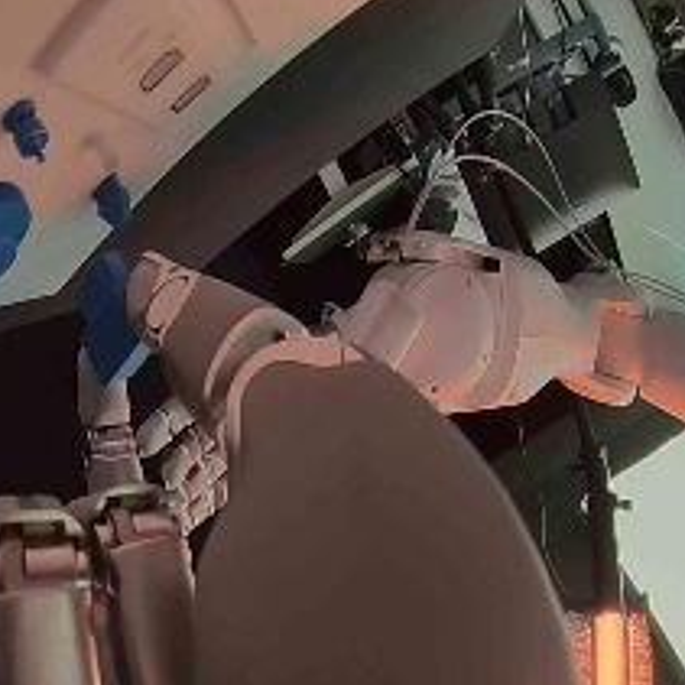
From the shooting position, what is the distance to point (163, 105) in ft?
0.695

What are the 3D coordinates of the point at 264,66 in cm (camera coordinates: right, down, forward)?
(-4.1, -14.0, 26.2)

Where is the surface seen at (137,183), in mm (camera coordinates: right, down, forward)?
(-137, -95, 283)

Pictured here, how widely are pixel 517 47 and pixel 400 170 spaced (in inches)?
20.32

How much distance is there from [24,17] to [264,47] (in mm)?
150

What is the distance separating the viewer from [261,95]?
0.304 meters

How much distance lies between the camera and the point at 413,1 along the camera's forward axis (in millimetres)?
329

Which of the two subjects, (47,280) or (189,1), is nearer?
(189,1)

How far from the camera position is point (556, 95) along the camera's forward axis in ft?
4.254

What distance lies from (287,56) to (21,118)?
6.91 inches

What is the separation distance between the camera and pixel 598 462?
638 millimetres

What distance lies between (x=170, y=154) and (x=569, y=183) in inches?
50.59

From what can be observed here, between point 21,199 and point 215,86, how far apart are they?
4.75 inches

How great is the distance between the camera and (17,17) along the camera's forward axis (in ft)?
0.346

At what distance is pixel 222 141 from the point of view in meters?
0.331

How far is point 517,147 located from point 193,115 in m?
1.273

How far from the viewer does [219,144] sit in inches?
13.10

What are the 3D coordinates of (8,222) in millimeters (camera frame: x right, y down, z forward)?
(-153, -54, 168)

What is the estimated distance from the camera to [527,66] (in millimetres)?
1210
